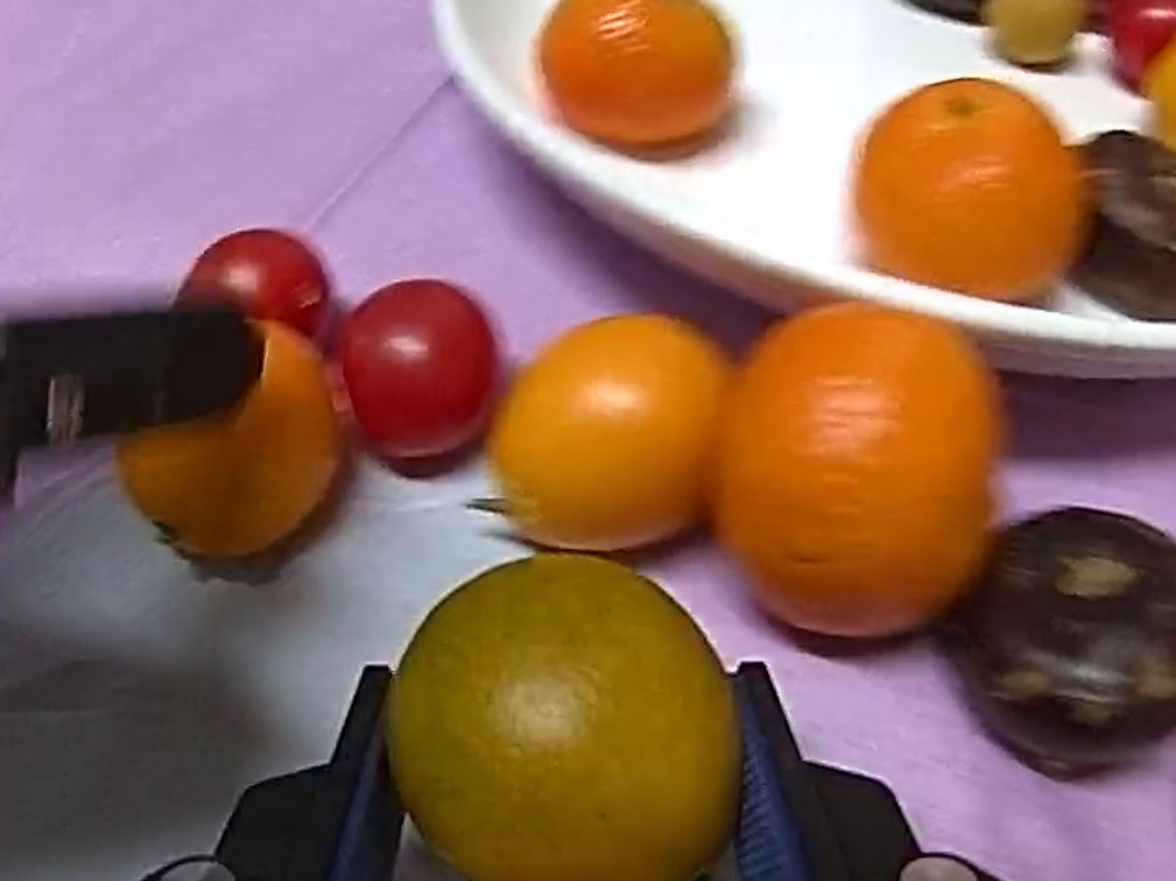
If this image were mirrored left-to-right, would the yellow fruit at (563,742) then be to the left or right of the dark wrinkled fruit at (1092,630)? Right
If this shot were displayed mirrored, like a selfie preview, is the yellow fruit at (563,742) on the right or left of the dark wrinkled fruit at (1092,630)? Right
